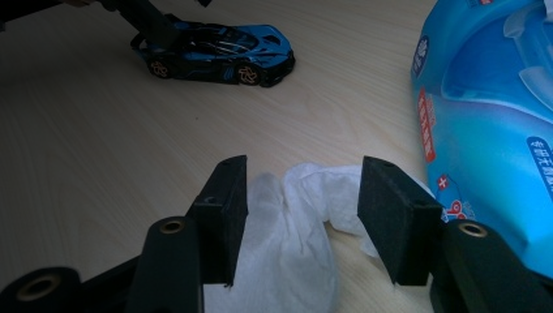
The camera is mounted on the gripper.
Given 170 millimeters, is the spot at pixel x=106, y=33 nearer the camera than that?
no
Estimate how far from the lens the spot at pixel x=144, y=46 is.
264 millimeters
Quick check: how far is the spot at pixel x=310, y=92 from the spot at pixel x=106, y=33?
299 millimeters
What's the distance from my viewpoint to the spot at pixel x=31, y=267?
159 millimeters
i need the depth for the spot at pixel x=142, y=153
212 millimeters
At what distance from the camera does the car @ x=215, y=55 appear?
250 millimeters
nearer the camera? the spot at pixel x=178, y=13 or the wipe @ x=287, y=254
the wipe @ x=287, y=254
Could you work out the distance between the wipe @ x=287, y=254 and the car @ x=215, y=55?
184 millimeters
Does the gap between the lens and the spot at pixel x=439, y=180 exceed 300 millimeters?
no
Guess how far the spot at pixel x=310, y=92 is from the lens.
238 millimeters
